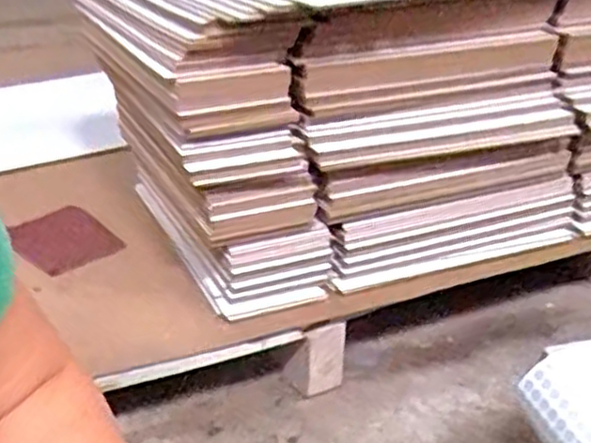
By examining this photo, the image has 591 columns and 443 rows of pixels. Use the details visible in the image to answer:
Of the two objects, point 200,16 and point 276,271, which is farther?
point 276,271

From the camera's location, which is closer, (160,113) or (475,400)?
(160,113)

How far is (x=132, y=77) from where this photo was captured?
0.801 meters

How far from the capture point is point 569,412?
0.561 m

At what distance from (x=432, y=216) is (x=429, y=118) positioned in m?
0.108

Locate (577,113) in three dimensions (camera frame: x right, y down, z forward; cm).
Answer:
(31.9, -12.1, 87.8)

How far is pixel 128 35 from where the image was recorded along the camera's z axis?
0.780 m

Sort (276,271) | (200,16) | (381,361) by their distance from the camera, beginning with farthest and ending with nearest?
(381,361)
(276,271)
(200,16)

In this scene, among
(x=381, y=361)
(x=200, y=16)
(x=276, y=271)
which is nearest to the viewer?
(x=200, y=16)

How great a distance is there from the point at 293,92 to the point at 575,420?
15.52 inches

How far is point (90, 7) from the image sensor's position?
874mm

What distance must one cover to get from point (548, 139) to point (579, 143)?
2.49 inches

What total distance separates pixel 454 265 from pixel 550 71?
0.246m

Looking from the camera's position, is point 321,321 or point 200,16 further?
point 321,321

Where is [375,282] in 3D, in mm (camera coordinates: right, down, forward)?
(88, 69, 830)

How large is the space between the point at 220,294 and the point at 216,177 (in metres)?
0.137

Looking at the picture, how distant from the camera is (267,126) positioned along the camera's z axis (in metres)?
0.742

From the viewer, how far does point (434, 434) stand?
780mm

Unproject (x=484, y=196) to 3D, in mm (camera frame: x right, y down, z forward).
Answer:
(215, -27, 870)

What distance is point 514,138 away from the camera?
2.802 feet

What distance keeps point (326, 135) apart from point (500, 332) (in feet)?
1.269

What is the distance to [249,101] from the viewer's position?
2.360 feet

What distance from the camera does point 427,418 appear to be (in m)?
0.807
